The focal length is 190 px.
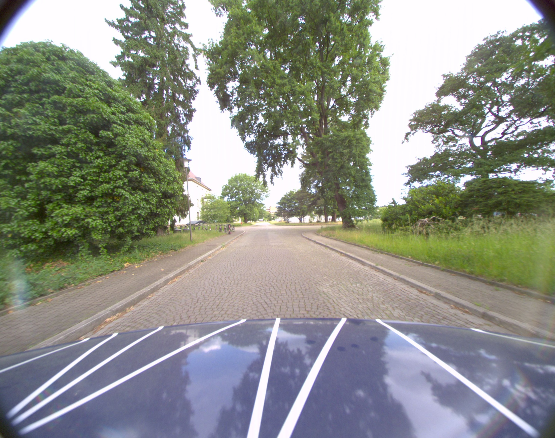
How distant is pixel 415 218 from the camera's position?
12.3m

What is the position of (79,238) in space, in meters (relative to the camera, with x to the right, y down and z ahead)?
(-5.78, 0.49, 5.67)

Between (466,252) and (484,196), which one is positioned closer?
(466,252)

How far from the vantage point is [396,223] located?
13.9m

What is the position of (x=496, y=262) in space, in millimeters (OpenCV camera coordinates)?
(5820, 1096, 5214)

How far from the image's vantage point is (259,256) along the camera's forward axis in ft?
29.3

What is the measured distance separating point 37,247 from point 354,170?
18.4m

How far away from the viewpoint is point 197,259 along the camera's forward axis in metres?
8.62

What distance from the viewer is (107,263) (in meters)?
6.47

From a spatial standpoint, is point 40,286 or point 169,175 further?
point 169,175

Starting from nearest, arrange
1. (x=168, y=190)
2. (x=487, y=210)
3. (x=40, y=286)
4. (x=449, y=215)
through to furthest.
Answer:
(x=40, y=286) < (x=168, y=190) < (x=487, y=210) < (x=449, y=215)

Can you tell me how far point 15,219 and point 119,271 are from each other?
8.28 ft

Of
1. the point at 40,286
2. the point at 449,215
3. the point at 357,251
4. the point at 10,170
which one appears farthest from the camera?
the point at 449,215

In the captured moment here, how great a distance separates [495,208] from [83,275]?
1731 cm

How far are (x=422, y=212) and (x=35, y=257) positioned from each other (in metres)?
17.1

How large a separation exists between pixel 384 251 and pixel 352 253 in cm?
125

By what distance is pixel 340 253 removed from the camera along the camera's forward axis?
28.9 ft

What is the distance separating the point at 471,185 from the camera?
518 inches

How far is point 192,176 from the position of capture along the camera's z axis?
51440 millimetres

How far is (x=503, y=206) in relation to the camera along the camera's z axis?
32.5 feet

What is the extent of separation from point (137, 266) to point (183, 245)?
4.44 meters

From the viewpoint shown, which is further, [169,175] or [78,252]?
[169,175]

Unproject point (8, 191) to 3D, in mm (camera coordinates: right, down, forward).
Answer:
(-7279, -800, 5248)
